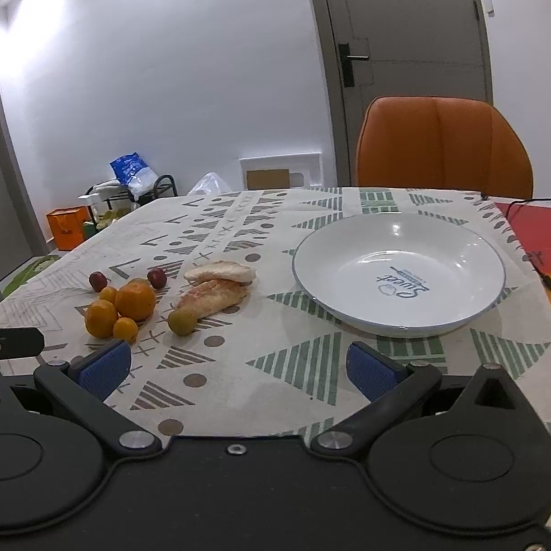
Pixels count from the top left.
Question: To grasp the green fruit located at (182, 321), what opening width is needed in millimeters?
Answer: That'd be about 26 millimeters.

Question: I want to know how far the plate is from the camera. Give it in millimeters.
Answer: That's 323 millimeters.

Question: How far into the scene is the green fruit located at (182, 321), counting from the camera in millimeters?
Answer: Depth: 304 millimeters.

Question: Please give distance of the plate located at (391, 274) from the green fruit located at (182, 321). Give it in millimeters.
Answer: About 214 millimeters.

